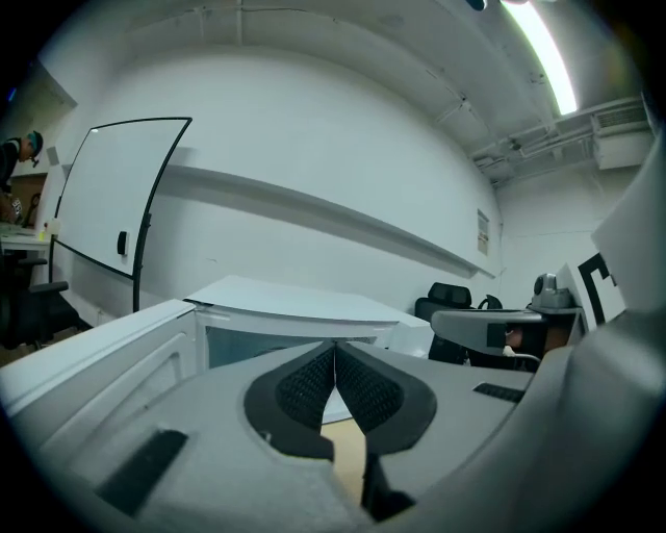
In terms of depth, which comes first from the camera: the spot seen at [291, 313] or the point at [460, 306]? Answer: The spot seen at [291, 313].
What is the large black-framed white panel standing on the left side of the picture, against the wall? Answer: A whiteboard
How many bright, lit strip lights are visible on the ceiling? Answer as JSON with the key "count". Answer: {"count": 1}
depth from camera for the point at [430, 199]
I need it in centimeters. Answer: Approximately 114.3 centimetres.
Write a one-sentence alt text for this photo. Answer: A fisheye view from a gripper facing an open white box-like appliance in a white-walled room with office furniture.
